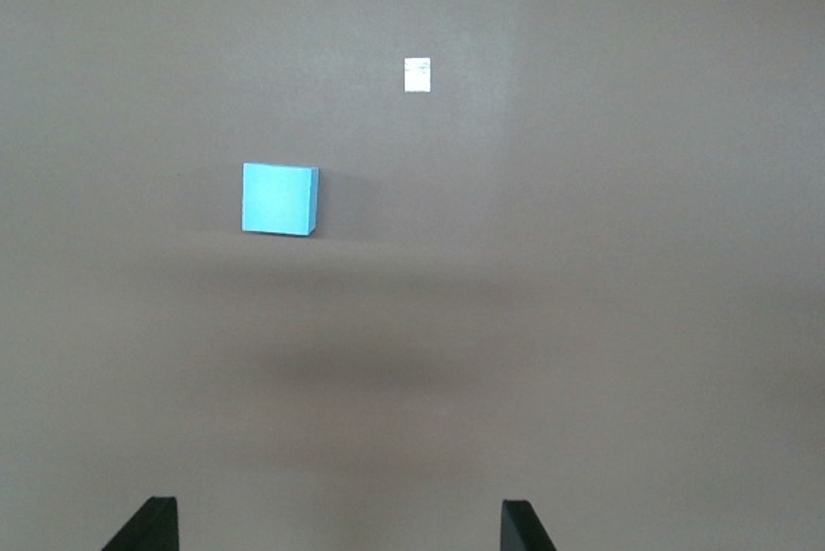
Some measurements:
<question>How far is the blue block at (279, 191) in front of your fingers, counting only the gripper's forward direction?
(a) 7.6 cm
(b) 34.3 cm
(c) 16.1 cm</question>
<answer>b</answer>
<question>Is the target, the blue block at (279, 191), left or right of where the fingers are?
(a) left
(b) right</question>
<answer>a</answer>
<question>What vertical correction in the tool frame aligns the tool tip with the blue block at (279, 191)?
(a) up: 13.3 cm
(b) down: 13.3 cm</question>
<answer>a</answer>
